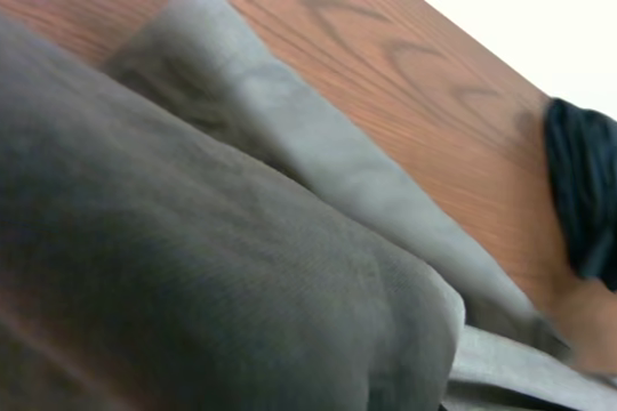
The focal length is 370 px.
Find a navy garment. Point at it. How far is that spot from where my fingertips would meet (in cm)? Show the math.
Where the fingertips would meet: at (349, 337), depth: about 9.5 cm
Navy garment: at (606, 166), depth: about 49.3 cm
Ahead = object depth - fingertip depth = 49.3 - 9.5 = 39.8 cm
Right of the fingertips: about 33.9 cm
Down from the fingertips: about -8.8 cm
Total distance = sqrt(ahead^2 + right^2 + down^2) = sqrt(39.8^2 + 33.9^2 + (-8.8)^2) = 53.0 cm
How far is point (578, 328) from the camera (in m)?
0.486
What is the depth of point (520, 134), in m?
0.504
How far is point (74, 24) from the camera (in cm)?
20.3
